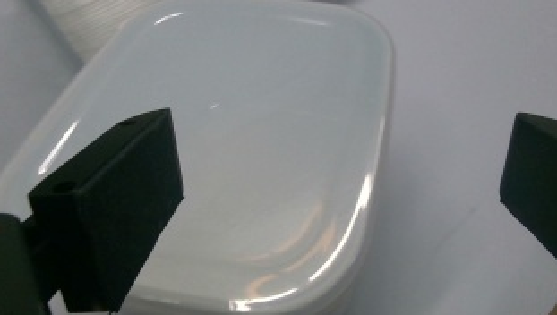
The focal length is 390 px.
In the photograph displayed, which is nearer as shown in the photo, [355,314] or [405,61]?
[355,314]

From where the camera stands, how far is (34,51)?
26.5 cm

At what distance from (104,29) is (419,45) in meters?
0.196

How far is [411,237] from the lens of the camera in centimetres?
16.2

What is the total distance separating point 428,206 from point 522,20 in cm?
15.6

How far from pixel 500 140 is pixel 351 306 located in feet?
0.362

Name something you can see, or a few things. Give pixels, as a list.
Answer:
- white container [231,158]

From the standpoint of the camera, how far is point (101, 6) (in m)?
0.264

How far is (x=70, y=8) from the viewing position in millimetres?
267

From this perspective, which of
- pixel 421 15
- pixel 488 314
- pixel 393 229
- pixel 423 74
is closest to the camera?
pixel 488 314

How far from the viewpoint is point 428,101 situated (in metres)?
0.203

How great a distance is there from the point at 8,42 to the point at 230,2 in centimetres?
19.5

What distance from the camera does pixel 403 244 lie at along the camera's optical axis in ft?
0.527

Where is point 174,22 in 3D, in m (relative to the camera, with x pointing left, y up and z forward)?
(0.043, 0.057, 0.165)

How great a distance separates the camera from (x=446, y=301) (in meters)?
0.145

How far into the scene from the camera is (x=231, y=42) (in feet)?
0.537

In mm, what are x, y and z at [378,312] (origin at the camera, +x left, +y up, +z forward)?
(-38, -59, 147)

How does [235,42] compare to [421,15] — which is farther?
[421,15]
